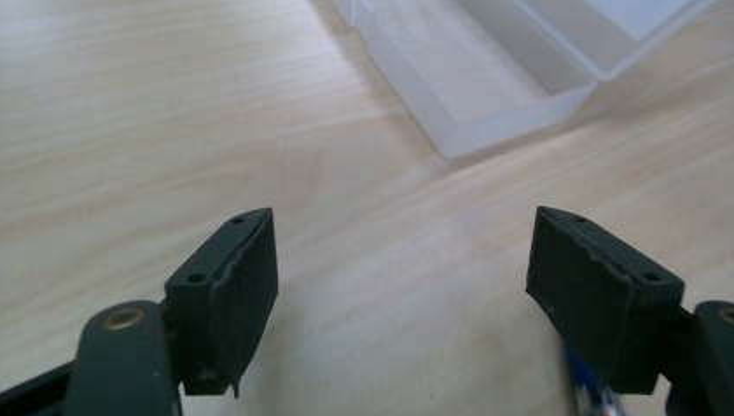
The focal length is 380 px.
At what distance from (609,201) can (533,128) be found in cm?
4.3

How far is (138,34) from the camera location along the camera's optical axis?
177 millimetres

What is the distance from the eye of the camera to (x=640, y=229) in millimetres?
141

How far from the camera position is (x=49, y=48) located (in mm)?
168

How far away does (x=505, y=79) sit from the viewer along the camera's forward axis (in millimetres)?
180

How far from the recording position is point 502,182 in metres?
0.15

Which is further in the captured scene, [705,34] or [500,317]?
[705,34]

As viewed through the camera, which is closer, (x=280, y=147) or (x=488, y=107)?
(x=280, y=147)

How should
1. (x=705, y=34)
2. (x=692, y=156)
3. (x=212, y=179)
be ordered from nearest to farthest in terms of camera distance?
(x=212, y=179), (x=692, y=156), (x=705, y=34)

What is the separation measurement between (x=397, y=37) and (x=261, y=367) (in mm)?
162

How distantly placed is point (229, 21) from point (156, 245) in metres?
0.12

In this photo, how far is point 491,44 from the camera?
0.637ft

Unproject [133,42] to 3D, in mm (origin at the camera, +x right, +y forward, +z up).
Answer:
(-108, 174, 76)

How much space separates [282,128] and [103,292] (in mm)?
83

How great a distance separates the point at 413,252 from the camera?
0.13 metres

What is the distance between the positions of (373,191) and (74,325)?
100 mm

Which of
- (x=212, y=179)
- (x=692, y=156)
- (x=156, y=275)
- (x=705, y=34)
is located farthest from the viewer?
(x=705, y=34)

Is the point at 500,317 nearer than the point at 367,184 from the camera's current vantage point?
Yes

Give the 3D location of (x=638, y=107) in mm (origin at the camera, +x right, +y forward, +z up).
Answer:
(128, 177, 47)

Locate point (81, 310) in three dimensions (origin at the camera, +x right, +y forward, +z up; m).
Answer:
(-0.084, 0.110, -0.030)

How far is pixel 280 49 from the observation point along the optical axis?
0.586 ft

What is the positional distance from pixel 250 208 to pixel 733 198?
0.19m

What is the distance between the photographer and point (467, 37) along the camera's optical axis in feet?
0.64
